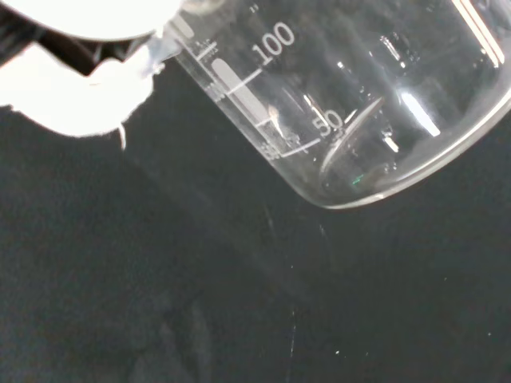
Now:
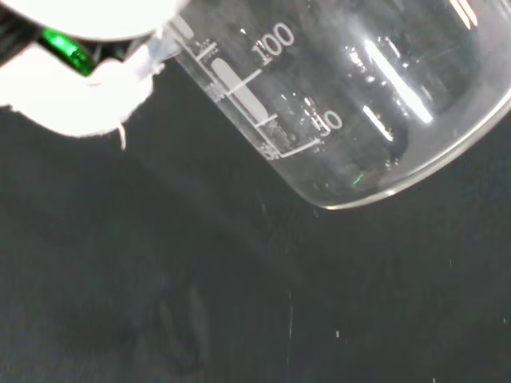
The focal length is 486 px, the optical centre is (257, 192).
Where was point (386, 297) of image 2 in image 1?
[386, 312]
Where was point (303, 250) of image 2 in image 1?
[308, 265]
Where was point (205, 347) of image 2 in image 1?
[207, 368]
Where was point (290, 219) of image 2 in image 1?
[297, 233]
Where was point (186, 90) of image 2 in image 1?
[196, 91]
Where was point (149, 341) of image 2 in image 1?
[149, 364]
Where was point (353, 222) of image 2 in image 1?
[359, 236]
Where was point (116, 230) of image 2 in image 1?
[117, 245]
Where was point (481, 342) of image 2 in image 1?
[470, 355]
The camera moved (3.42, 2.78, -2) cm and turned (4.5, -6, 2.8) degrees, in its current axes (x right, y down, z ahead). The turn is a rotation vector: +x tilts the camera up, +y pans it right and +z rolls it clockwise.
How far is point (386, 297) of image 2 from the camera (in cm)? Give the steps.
In image 1: (386, 312)
Lens distortion: small
With the camera's turn undone = (386, 312) rotated by (-4.5, 6, -2.8) degrees = (453, 350)
Parallax in x = 453 - 386 = 67 px
Pixels from centre = 453 - 257 = 196 px
Depth = (focal length * move right - pixels from centre * move ahead) / parallax = (486 * 3.42 - 196 * (-2)) / 67 = (1662.12 - (-392)) / 67 = 2054.12 / 67 = 30.7 cm
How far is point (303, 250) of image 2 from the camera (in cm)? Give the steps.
In image 1: (308, 265)
Lens distortion: small
With the camera's turn undone = (308, 265) rotated by (-4.5, 6, -2.8) degrees = (366, 302)
Parallax in x = 366 - 303 = 63 px
Pixels from centre = 366 - 257 = 109 px
Depth = (focal length * move right - pixels from centre * move ahead) / parallax = (486 * 3.42 - 109 * (-2)) / 63 = (1662.12 - (-218)) / 63 = 1880.12 / 63 = 29.8 cm
